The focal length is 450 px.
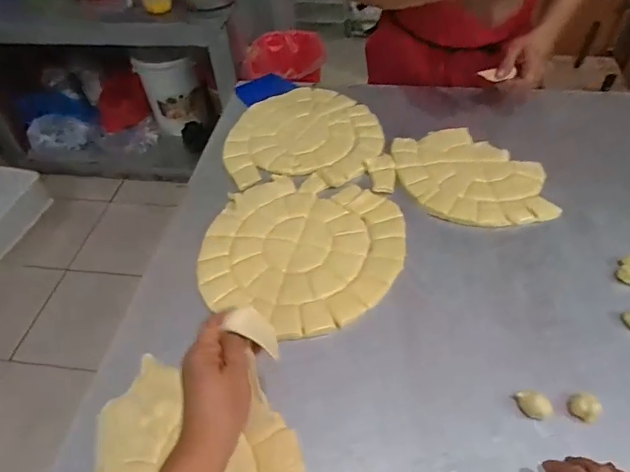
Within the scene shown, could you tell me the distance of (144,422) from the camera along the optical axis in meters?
0.529

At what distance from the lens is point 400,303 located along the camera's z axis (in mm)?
634

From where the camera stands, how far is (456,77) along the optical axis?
1001 millimetres

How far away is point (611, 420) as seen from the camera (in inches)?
20.52

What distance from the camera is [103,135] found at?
7.458 feet

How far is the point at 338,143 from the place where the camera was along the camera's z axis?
88.6cm

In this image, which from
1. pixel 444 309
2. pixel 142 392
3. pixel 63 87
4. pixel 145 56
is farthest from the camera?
pixel 63 87

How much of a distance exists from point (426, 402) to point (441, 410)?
0.019 metres

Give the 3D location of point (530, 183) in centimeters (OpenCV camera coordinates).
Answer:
(37.1, -9.1, 77.9)

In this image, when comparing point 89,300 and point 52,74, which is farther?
point 52,74

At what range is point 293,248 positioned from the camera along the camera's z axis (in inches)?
27.96

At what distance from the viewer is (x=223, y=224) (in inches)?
29.39

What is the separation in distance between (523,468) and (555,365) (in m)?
0.146

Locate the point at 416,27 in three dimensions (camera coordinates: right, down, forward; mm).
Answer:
(225, -462, 1002)

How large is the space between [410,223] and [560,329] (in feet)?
0.854

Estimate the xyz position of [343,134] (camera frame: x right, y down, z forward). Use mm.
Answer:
(58, -203, 905)

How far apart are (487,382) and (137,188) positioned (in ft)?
6.328

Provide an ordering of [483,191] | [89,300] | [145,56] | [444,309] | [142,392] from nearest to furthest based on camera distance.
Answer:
[142,392] < [444,309] < [483,191] < [89,300] < [145,56]

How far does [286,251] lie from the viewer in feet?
2.316

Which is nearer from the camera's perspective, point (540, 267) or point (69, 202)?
point (540, 267)

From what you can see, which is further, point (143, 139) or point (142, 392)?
point (143, 139)

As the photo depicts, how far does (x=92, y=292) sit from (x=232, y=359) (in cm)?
167.5

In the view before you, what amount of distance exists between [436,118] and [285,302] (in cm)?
57.8
